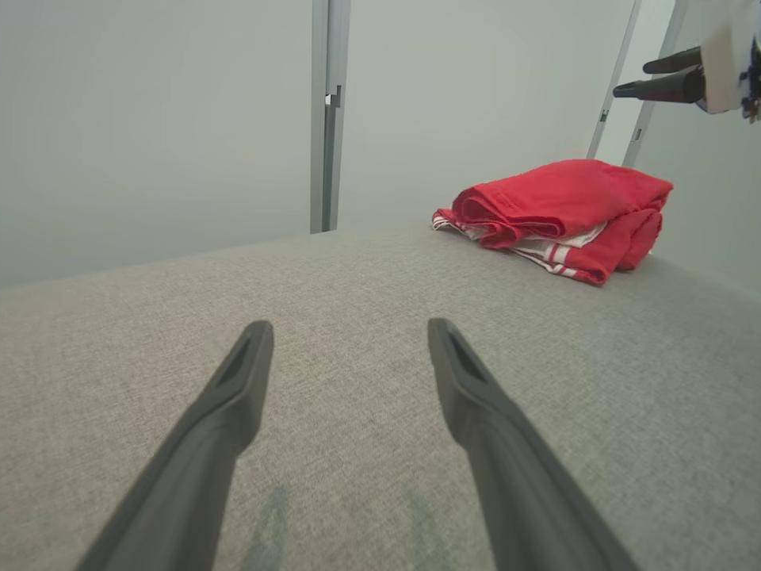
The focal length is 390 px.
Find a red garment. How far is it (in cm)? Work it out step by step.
Position in the image: (555, 207)
Edge pixels: (473, 186), (656, 239)
Size in the image = √((656 − 473)² + (239 − 186)²) = 191 px
Real size ≈ 18.0 cm
Distance = focal length × real size / size in the image = 390 × 18.0 / 191 = 36.8 cm
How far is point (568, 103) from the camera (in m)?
1.099
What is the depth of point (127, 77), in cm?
49.1
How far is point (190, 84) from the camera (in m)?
0.538
